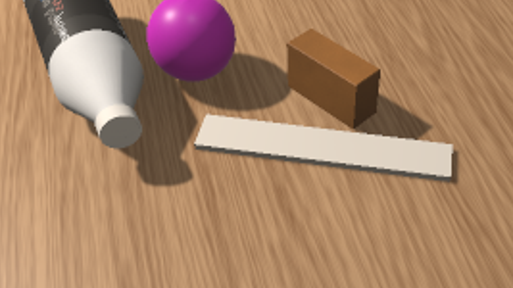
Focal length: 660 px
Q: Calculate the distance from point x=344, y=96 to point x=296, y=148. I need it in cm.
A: 5.4 centimeters
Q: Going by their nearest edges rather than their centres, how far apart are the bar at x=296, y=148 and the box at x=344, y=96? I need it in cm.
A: 0.8 centimeters
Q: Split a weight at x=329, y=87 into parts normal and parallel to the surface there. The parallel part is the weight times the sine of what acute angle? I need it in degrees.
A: 90 deg
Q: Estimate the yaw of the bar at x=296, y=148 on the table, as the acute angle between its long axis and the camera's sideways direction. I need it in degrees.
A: 13 deg
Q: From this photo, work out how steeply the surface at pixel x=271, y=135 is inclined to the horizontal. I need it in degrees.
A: 0 deg
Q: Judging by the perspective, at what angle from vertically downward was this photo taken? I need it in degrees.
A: 45 deg
